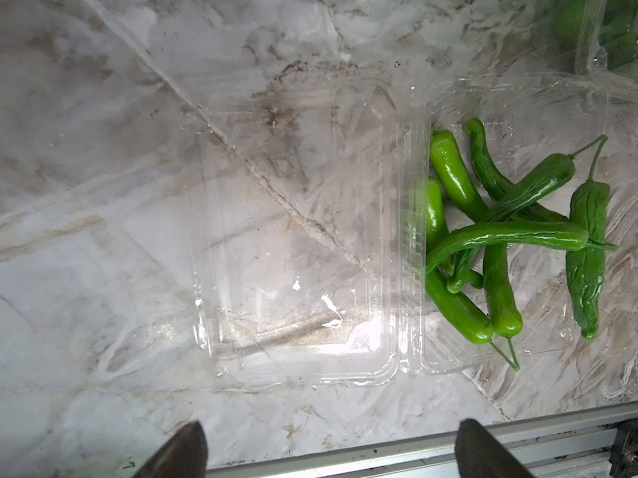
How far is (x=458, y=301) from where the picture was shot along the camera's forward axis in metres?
0.214

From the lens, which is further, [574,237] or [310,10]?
[310,10]

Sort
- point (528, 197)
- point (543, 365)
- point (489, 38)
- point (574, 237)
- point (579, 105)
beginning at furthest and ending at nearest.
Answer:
point (543, 365) → point (579, 105) → point (489, 38) → point (528, 197) → point (574, 237)

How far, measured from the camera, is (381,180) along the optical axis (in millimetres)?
229

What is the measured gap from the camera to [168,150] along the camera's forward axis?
0.196m

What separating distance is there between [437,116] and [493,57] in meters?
0.059

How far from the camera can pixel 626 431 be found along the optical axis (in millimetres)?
336

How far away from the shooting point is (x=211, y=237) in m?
0.209

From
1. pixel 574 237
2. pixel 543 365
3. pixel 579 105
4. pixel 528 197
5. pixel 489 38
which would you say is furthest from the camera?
pixel 543 365

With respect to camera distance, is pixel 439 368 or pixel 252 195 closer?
pixel 252 195

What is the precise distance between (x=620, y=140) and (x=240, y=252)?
338 millimetres

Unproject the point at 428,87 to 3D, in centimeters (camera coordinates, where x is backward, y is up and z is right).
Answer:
(-22.5, 9.9, 7.8)

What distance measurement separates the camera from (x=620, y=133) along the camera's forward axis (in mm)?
271

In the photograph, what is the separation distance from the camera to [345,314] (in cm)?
24.0

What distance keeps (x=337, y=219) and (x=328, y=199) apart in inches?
0.60

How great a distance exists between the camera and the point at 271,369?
0.767 ft

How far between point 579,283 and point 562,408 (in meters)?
0.214

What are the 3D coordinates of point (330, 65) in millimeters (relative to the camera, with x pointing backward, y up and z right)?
(-208, 103, 8)

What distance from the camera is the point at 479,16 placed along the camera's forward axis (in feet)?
0.737

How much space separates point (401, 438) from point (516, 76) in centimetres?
29.6

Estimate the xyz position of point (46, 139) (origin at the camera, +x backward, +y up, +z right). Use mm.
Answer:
(-183, 50, -148)

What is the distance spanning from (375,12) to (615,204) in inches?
10.74

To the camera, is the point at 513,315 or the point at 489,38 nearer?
the point at 513,315
